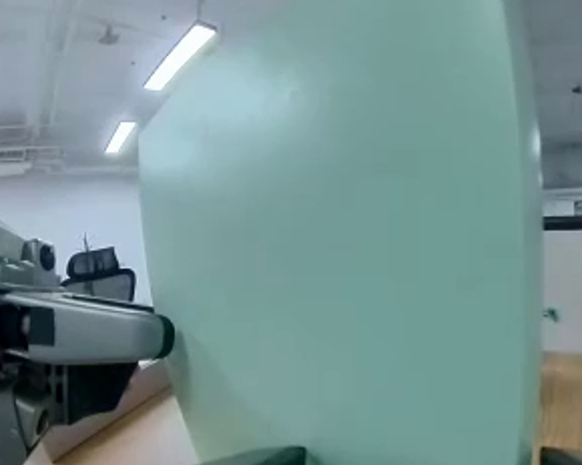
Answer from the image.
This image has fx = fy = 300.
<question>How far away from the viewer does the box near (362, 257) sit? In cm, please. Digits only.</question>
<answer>7.2</answer>
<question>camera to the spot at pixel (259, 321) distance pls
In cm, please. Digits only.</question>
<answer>10.0</answer>
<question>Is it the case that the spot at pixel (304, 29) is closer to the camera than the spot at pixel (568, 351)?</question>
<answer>Yes</answer>
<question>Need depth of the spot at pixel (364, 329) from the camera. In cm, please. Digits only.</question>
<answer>7.2</answer>
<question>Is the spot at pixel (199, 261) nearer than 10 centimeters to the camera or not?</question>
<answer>No</answer>
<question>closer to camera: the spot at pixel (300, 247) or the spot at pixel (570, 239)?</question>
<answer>spot at pixel (300, 247)</answer>
